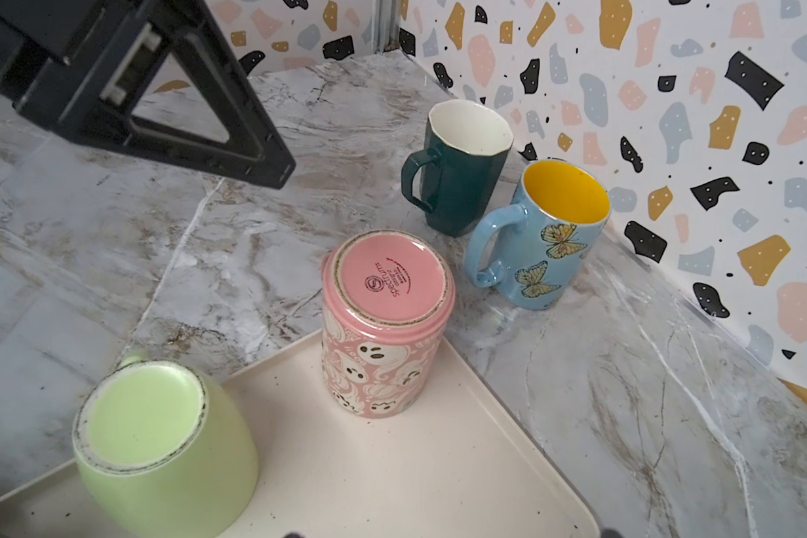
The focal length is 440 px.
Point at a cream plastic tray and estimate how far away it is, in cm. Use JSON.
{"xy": [446, 529], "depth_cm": 31.5}
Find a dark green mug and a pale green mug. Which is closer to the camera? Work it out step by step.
Dark green mug: at (459, 160), depth ≈ 40.5 cm
Pale green mug: at (162, 439), depth ≈ 21.6 cm
Compare the depths: 21.6 < 40.5
Closer: pale green mug
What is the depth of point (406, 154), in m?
0.563
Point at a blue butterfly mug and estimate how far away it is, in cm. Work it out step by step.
Position in the image: (551, 223)
Opposite edges: (499, 209), (581, 260)
Span in pixels = √((581 - 499)² + (260 - 209)²) = 97 px
Real span ≈ 8.8 cm
Distance = focal length · real span / span in pixels = 440 · 8.8 / 97 = 39.9 cm
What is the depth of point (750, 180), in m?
0.451
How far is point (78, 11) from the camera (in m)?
0.130
